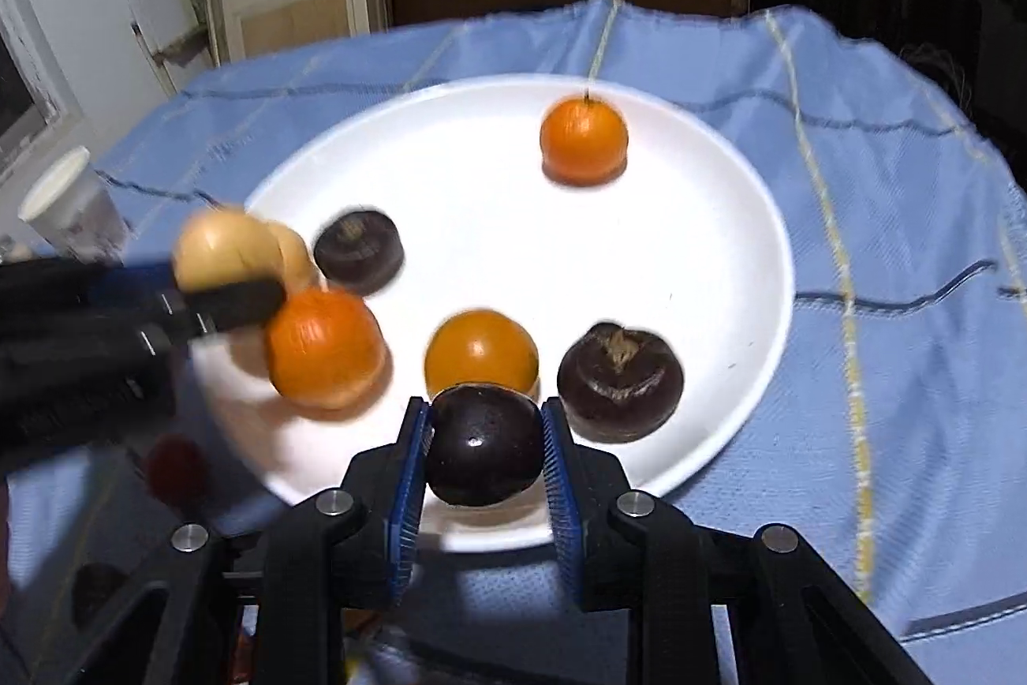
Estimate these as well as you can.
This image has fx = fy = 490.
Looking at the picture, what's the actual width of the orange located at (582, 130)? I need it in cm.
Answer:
approx. 4.3 cm
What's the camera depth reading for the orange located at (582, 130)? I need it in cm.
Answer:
approx. 22.2 cm
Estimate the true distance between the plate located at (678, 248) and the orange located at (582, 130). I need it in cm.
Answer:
approx. 7.2 cm
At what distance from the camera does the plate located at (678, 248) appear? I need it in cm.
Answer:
approx. 20.6 cm
